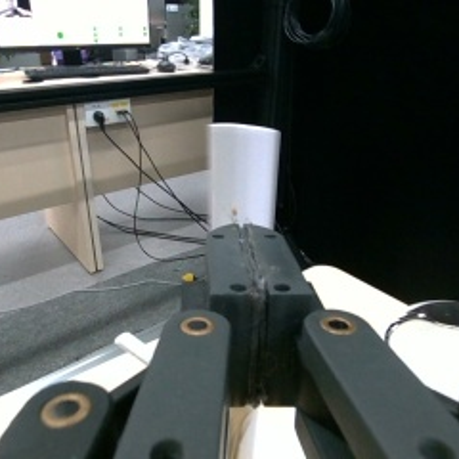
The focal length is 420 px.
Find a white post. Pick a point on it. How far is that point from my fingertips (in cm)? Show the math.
Where the fingertips would meet: at (243, 257), depth ~ 11.4 cm
White post: at (243, 176), depth ~ 12.3 cm
Forward = object depth - fingertip depth = 12.3 - 11.4 = 0.9 cm
Right of the fingertips ~ 0.1 cm
Down from the fingertips ~ -2.3 cm
Straight-line distance = sqrt(forward**2 + right**2 + down**2) = sqrt(0.9**2 + 0.1**2 + (-2.3)**2) = 2.5 cm
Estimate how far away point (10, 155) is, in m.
1.317
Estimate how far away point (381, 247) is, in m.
1.078
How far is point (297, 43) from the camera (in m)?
1.085
